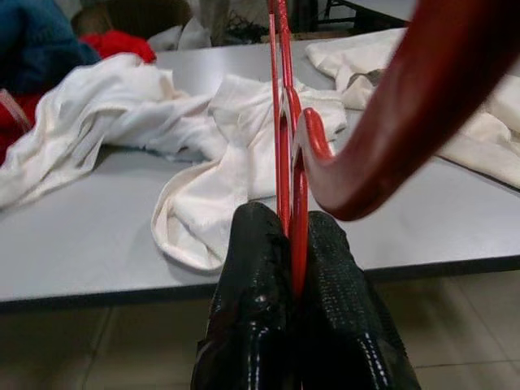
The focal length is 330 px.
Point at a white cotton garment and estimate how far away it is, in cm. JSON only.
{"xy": [123, 101], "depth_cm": 35.0}
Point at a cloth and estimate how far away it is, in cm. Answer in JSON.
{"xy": [41, 49], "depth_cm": 41.0}
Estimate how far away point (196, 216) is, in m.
0.250
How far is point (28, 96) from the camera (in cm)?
41.8
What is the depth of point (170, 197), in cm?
24.7
